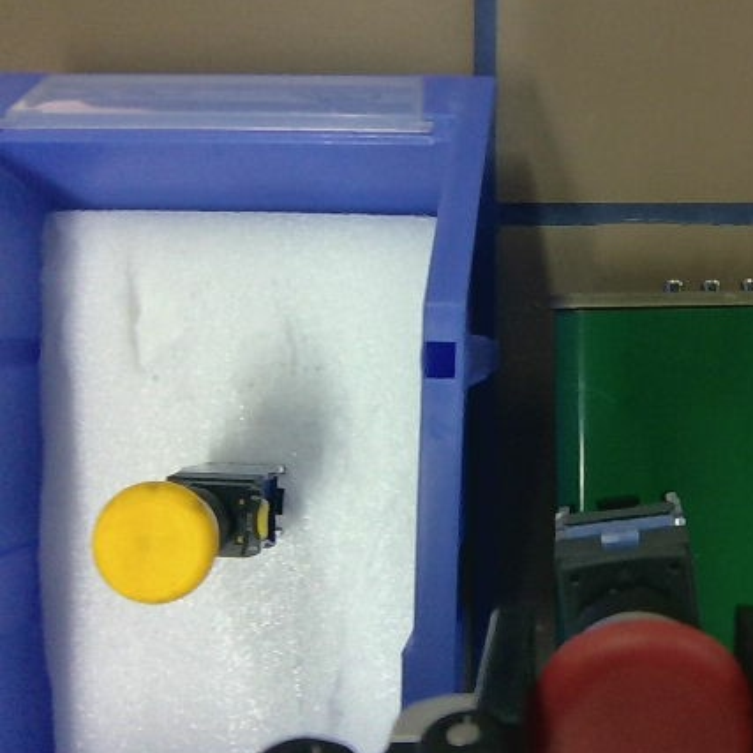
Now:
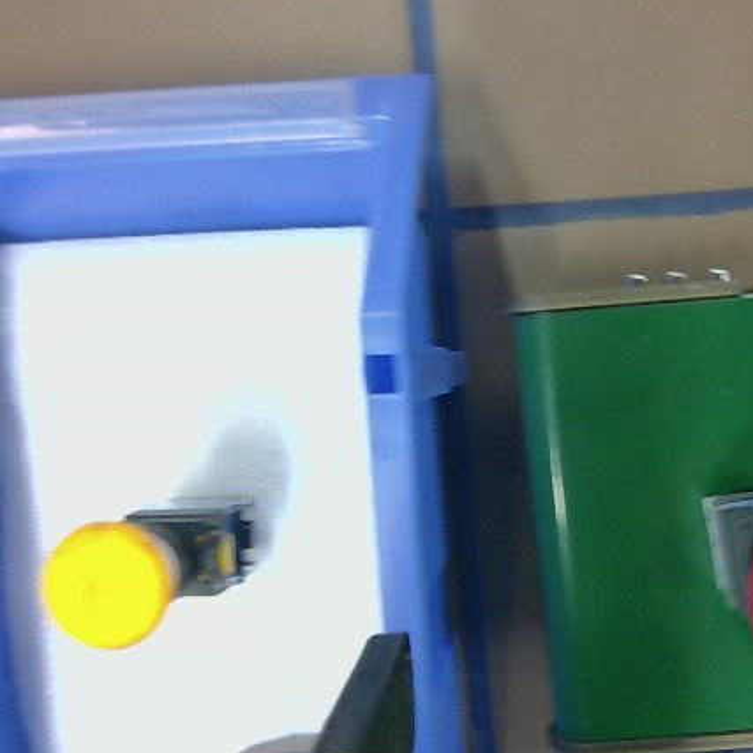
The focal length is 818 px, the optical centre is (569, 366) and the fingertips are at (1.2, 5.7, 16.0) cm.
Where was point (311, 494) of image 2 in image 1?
[343, 466]
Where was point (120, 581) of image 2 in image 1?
[168, 540]
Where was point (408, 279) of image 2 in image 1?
[469, 272]
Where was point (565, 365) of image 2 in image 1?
[599, 360]
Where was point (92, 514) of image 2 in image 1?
[136, 473]
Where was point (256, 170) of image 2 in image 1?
[325, 157]
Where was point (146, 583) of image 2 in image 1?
[192, 543]
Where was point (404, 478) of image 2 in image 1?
[451, 457]
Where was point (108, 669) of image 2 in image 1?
[143, 621]
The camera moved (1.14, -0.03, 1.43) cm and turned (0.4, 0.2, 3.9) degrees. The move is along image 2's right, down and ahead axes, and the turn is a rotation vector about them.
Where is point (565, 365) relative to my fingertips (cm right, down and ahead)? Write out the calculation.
Same point in image 1: (599, 360)
Lens distortion: small
Without the rotation = (599, 360) rotated by (-0.4, -0.2, -3.9) degrees = (596, 364)
Disparity in x = 596 - 565 = 31 px
Pixels from centre = 596 - 569 = 27 px
Depth = (focal length × move right - pixels from centre × move ahead) / disparity = (818 × 1.14 - 27 × 1.43) / 31 = (932.52 - 38.61) / 31 = 893.91 / 31 = 28.8 cm
Right of the camera = (x - centre x) × depth / focal length = (565 - 569) × 28.8 / 818 = -0.1 cm
Down from the camera = (y - centre y) × depth / focal length = (365 - 366) × 28.8 / 818 = 0.0 cm
From the fingertips = (right, down, depth) - fingertips = (-0.1, 0.0, 28.8) - (1.2, 5.7, 16.0) = (-1.3, -5.7, 12.8) cm
Would closing now pinch that exact spot? no
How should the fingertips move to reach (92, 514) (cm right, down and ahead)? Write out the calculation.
Same point in image 1: (136, 473)
Lens distortion: small
Without the rotation = (136, 473) rotated by (-0.4, -0.2, -3.9) degrees = (140, 508)
Disparity in x = 140 - 92 = 48 px
Pixels from centre = 140 - 569 = -429 px
Depth = (focal length × move right - pixels from centre × move ahead) / disparity = (818 × 1.14 - (-429) × 1.43) / 48 = (932.52 - (-613.47)) / 48 = 1545.99 / 48 = 32.2 cm
Right of the camera = (x - centre x) × depth / focal length = (92 - 569) × 32.2 / 818 = -18.8 cm
Down from the camera = (y - centre y) × depth / focal length = (514 - 366) × 32.2 / 818 = 5.8 cm
From the fingertips = (right, down, depth) - fingertips = (-18.8, 5.8, 32.2) - (1.2, 5.7, 16.0) = (-20.0, 0.1, 16.2) cm
Would closing now pinch that exact spot? no
